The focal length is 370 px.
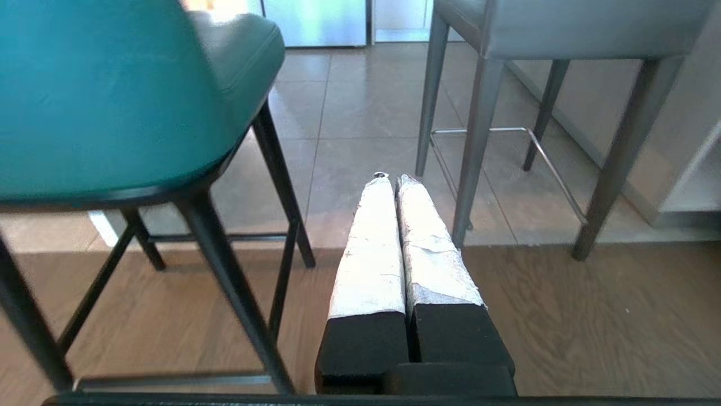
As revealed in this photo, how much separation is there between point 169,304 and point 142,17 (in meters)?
0.804

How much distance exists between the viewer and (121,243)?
78.5cm

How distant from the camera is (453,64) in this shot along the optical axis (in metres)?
2.107

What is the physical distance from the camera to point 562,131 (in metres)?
1.471

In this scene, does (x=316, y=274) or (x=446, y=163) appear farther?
(x=446, y=163)

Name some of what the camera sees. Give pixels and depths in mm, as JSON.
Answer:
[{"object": "teal stool", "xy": [112, 95], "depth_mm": 260}]

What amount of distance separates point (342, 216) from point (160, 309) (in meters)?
0.538

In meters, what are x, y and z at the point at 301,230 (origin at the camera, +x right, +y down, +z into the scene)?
(-0.140, 0.050, 0.853)

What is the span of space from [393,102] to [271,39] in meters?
1.269

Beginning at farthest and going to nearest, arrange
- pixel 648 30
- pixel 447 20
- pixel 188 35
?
pixel 447 20
pixel 648 30
pixel 188 35

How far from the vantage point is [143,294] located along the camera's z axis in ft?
2.986

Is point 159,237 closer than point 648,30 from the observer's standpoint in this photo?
No

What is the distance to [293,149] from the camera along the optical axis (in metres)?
1.424

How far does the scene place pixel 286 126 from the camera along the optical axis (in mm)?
1567

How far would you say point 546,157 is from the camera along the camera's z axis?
1.097 metres

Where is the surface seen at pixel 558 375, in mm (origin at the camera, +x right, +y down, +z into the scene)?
(405, 342, 744)

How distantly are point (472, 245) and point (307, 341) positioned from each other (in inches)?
20.32

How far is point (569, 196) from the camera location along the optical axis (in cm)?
96.0
